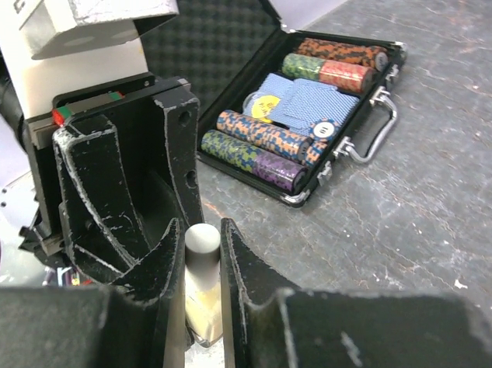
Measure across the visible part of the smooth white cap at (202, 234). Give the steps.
Actual size ≈ 1.3 cm
Edge pixels: (202, 223), (202, 253)
Size in pixels = 253 - 223 = 30 px
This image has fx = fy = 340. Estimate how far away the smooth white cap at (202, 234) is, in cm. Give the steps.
Distance = focal length * actual size / size in pixels = 340 * 1.3 / 30 = 14.7 cm
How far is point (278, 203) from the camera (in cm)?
47.2
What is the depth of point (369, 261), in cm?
38.8
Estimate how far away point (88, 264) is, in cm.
18.0
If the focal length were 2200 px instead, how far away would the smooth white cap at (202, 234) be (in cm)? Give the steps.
Distance = focal length * actual size / size in pixels = 2200 * 1.3 / 30 = 95.3 cm
